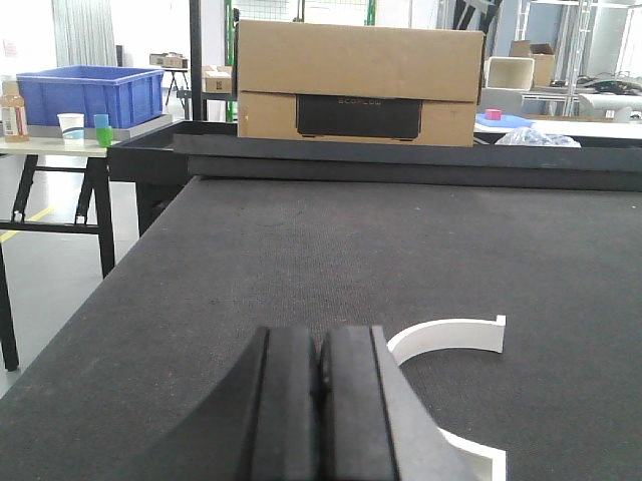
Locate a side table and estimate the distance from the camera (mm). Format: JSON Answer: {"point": [50, 147], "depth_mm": 1305}
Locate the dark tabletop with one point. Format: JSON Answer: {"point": [401, 242]}
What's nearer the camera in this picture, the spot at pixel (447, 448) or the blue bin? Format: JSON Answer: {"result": "spot at pixel (447, 448)"}
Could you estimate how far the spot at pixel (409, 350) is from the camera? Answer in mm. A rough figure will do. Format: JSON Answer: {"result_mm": 408}
